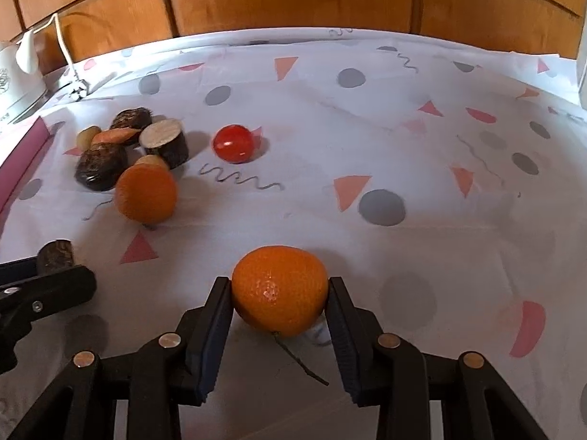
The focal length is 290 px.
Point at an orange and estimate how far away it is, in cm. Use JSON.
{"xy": [277, 283], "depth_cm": 10.3}
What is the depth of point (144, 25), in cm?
39.2
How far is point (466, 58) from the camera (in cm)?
33.2
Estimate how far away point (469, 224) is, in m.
0.154
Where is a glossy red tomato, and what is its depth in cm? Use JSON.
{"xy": [232, 143], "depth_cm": 20.1}
